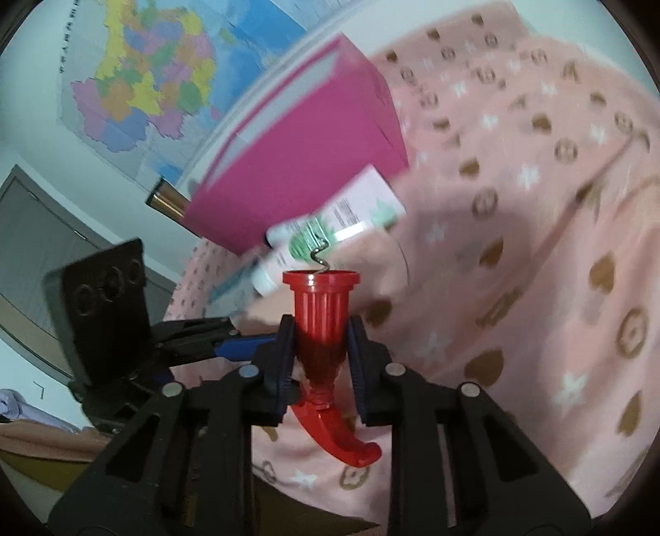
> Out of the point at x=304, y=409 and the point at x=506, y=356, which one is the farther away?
The point at x=304, y=409 is further away.
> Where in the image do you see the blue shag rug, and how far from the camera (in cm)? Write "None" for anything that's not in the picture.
None
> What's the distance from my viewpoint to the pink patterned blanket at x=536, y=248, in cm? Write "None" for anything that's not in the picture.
The pink patterned blanket at x=536, y=248 sits about 9.8 centimetres away.
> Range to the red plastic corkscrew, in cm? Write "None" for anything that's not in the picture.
That's 10.6 centimetres.
